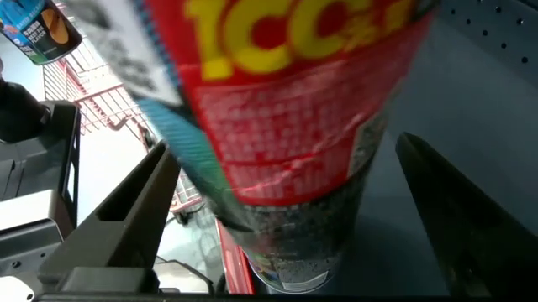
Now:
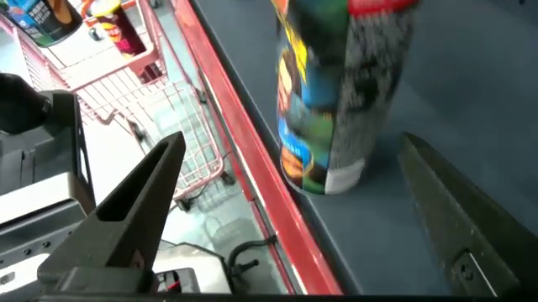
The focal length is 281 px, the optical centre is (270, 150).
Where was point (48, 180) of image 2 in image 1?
[30, 196]
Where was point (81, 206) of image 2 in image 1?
[59, 228]
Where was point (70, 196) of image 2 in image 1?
[48, 216]
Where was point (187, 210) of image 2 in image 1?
[185, 223]
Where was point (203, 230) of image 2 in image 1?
[198, 246]
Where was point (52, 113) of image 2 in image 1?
[50, 125]
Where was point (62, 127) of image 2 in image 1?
[57, 139]
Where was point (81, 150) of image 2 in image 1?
[71, 165]
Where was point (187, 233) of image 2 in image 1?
[180, 249]
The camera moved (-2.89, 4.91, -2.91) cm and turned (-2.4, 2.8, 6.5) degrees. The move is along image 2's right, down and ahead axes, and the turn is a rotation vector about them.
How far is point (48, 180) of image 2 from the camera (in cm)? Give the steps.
In image 1: (30, 196)
Lens distortion: small
Corrected for the turn = (30, 196) rotated by (2.4, -2.8, -6.5) degrees = (14, 214)
Disparity in x = 14 - 48 = -34 px
Pixels from centre = 14 - 270 = -256 px
Depth = (focal length * move right - pixels from centre * move ahead) / disparity = (281 * (-2.89) - (-256) * (-2.91)) / (-34) = (-812.09 - 744.96) / (-34) = -1557.05 / (-34) = 45.8 cm
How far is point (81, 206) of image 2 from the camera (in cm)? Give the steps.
In image 1: (59, 228)
Lens distortion: small
Corrected for the turn = (59, 228) rotated by (2.4, -2.8, -6.5) degrees = (50, 243)
Disparity in y = 243 - 206 = 37 px
Pixels from centre = 243 - 150 = 93 px
Depth = (focal length * move down - pixels from centre * move ahead) / disparity = (281 * 4.91 - 93 * (-2.91)) / 37 = (1379.71 - (-270.63)) / 37 = 1650.34 / 37 = 44.6 cm
